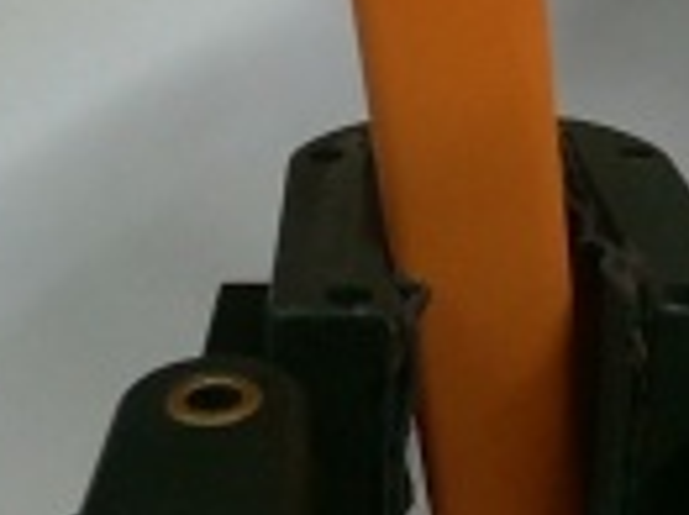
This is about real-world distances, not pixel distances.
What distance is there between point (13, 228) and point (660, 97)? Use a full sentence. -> Point (13, 228) and point (660, 97) sit about 14.6cm from each other.
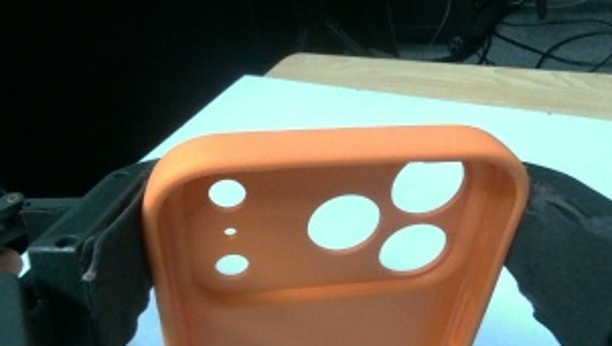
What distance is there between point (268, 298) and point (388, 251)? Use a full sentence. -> Point (268, 298) and point (388, 251) sit about 23.7cm from each other.
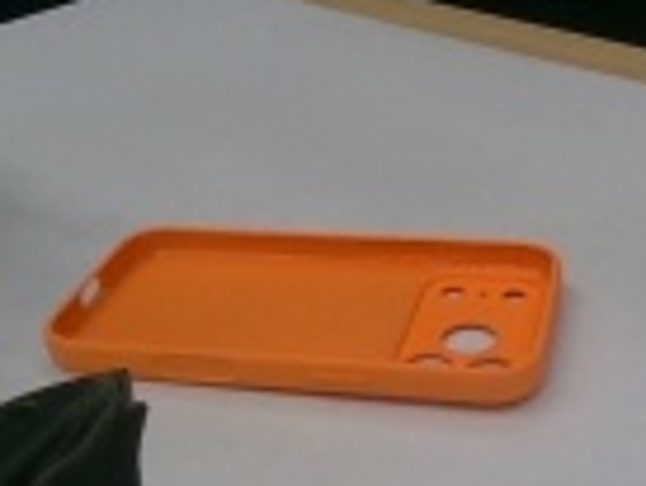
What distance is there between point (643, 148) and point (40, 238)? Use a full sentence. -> Point (643, 148) and point (40, 238) sit about 24.2cm from each other.
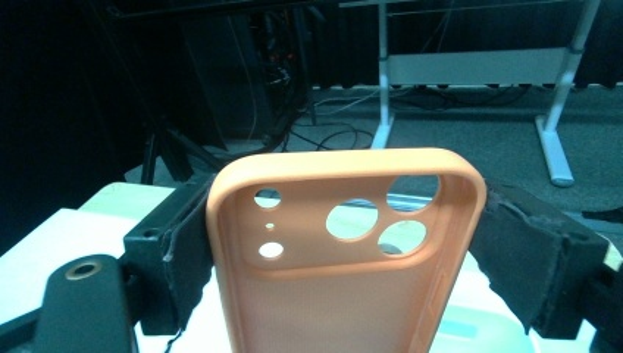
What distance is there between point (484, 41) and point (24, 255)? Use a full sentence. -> Point (484, 41) and point (24, 255) sit about 194.2cm from each other.
